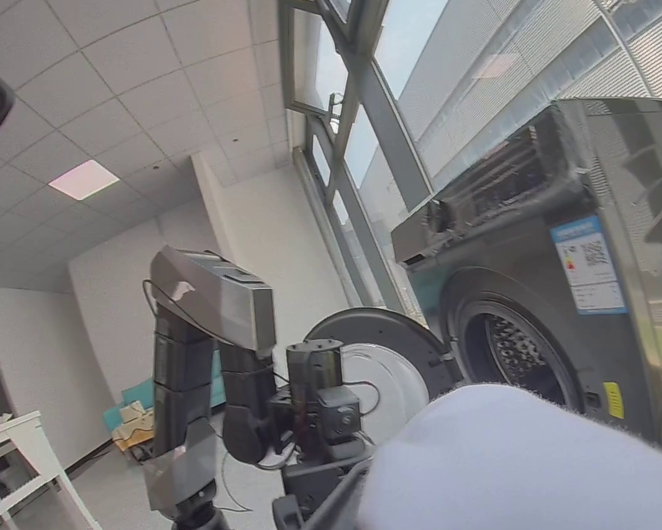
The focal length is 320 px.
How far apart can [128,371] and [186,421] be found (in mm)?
5031

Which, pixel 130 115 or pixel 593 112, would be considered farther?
pixel 130 115

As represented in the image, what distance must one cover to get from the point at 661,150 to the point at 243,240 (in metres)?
4.676

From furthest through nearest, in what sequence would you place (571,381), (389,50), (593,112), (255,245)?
(255,245) → (389,50) → (571,381) → (593,112)

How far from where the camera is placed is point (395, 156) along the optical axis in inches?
69.38

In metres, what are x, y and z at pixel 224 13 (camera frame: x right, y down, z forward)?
(-0.910, -1.916, 2.152)

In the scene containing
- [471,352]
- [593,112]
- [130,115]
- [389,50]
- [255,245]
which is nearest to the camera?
[593,112]

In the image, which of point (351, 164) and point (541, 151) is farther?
point (351, 164)

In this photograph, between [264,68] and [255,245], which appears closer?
[264,68]

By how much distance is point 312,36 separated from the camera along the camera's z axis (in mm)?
2507

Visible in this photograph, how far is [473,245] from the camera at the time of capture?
0.479 meters

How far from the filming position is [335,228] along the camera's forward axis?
4.491m

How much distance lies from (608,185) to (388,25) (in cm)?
177.5

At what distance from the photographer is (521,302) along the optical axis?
16.33 inches

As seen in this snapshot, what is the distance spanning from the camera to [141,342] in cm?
443.3

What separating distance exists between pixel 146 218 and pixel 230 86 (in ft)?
8.924

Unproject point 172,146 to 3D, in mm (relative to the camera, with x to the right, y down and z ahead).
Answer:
(-1856, -1354, 3572)

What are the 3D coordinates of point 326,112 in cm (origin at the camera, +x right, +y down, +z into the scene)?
(-9.3, -156.3, 319.3)

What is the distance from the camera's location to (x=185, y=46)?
233.2 cm

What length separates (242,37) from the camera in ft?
8.118

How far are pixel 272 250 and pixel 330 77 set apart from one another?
253.7 cm

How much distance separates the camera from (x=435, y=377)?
0.714 m

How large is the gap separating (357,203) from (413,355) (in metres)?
2.704
